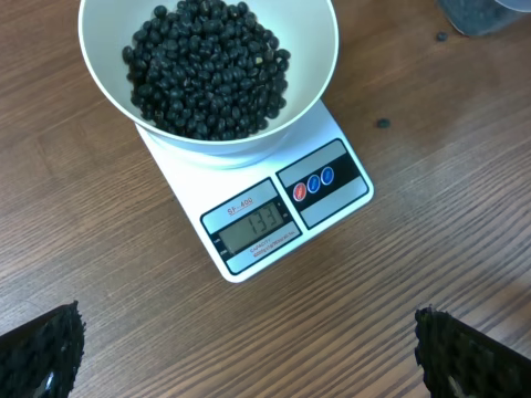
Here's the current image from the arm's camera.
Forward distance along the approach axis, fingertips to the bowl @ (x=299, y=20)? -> 0.24 m
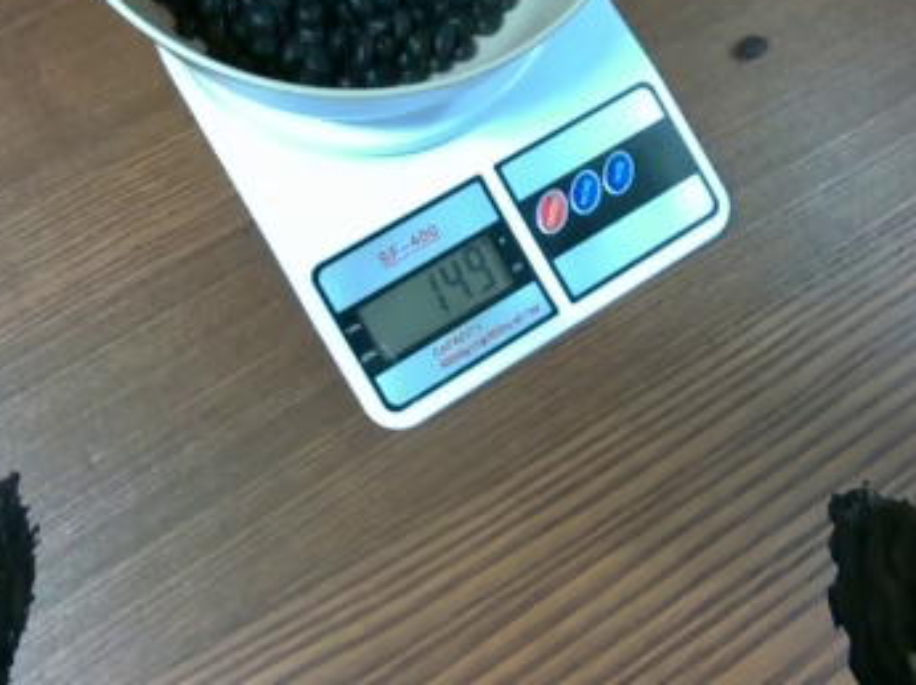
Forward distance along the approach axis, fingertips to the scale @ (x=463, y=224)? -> 0.20 m
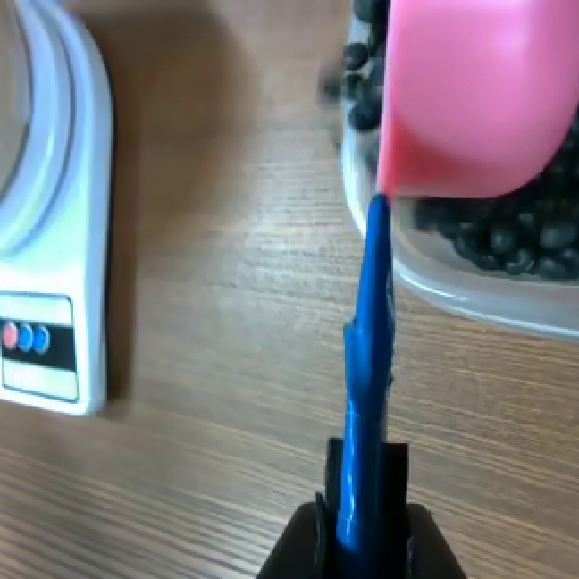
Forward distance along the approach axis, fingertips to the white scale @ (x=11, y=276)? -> 0.22 m
